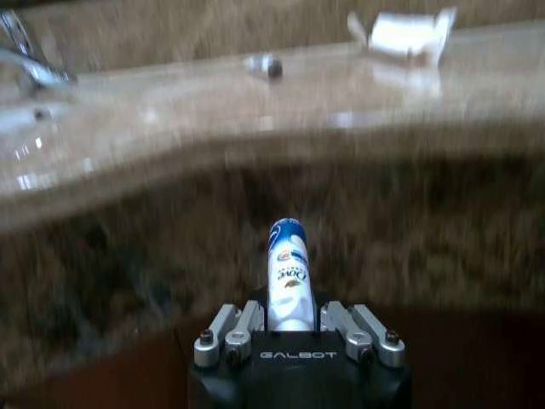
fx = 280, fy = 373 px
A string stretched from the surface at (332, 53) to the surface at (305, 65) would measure 8 centimetres.
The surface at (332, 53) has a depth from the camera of 58 centimetres.
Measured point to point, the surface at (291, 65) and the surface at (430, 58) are 24 centimetres apart.
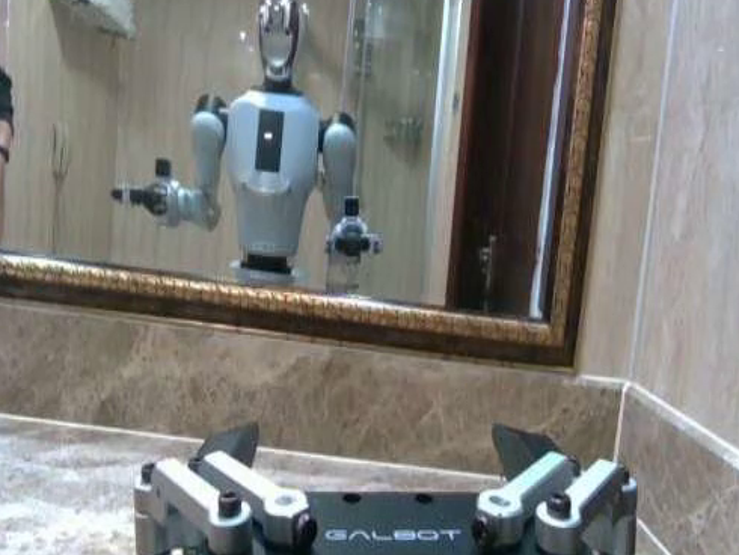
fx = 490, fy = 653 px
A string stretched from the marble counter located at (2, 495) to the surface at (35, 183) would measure 199 centimetres.
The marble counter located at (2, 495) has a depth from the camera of 60 centimetres.
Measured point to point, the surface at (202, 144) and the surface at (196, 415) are 86 centimetres apart.
